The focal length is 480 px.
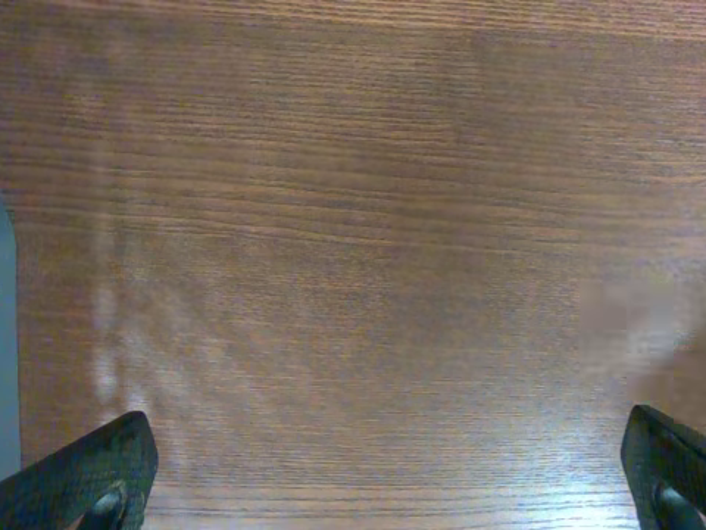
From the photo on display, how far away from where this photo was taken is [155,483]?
0.28m

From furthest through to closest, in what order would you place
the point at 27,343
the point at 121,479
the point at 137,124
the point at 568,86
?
the point at 27,343
the point at 137,124
the point at 568,86
the point at 121,479

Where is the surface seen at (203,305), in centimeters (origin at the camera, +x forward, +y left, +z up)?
(25.7, 7.7, -2.1)

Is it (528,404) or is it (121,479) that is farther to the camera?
(528,404)

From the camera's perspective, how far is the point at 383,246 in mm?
243

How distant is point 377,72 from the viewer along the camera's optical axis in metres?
0.23

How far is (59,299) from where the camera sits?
263 mm

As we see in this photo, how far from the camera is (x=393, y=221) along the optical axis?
0.24 m

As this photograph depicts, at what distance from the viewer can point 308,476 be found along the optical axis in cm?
27.0

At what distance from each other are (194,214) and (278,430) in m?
0.12

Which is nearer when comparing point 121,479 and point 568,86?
point 121,479

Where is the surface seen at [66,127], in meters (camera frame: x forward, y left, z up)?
(0.246, 0.140, 0.068)

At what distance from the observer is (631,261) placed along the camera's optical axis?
233 millimetres

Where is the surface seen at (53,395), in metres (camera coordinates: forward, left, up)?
(0.274, 0.163, -0.071)

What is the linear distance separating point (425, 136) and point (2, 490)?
206mm

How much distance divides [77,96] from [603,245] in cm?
27.1

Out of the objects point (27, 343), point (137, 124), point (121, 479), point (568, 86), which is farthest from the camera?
point (27, 343)

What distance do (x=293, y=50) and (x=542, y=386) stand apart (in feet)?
0.70

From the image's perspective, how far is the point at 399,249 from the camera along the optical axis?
0.796ft

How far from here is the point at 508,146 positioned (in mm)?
228

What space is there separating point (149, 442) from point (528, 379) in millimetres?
204

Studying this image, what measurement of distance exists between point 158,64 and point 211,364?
0.502ft

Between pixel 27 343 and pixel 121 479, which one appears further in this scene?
pixel 27 343
